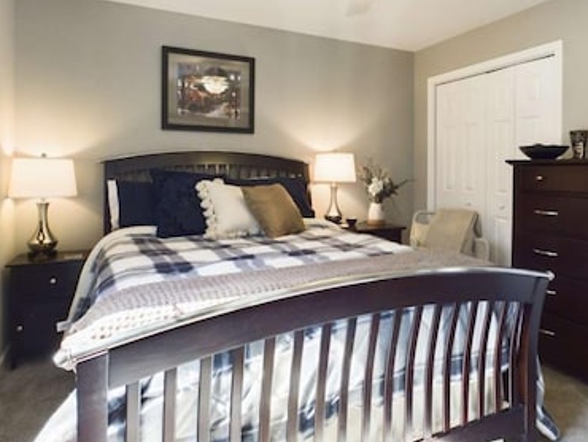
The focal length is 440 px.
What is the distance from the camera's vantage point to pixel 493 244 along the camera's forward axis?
359 centimetres

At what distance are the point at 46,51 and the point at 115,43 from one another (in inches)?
17.8

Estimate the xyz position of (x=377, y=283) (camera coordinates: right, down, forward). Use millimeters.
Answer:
(259, 183, 1358)

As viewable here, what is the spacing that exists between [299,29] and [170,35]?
1108 mm

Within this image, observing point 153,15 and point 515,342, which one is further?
point 153,15

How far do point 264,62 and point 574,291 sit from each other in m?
2.83

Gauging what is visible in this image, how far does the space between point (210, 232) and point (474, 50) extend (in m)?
2.74

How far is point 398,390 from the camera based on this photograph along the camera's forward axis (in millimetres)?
1563

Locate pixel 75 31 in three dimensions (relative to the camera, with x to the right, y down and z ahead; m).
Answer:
(-1.58, -1.39, 3.09)

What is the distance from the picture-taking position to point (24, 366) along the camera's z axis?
113 inches

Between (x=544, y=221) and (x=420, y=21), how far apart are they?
1923 mm

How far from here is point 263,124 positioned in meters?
3.73

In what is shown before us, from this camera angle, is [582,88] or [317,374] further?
[582,88]

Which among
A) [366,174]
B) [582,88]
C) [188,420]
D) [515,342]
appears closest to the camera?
[188,420]

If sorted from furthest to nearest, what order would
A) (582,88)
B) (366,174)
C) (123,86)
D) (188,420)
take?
(366,174), (123,86), (582,88), (188,420)

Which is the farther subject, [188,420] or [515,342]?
[515,342]

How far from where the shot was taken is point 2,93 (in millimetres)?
2683

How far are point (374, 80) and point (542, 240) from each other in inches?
89.9

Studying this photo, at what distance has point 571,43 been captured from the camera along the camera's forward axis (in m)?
2.78

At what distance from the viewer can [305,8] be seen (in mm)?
3189

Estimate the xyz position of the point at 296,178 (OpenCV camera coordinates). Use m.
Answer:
(0.03, -0.37, 3.63)

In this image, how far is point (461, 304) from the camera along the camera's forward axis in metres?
1.56

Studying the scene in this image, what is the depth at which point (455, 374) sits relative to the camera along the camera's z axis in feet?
5.52
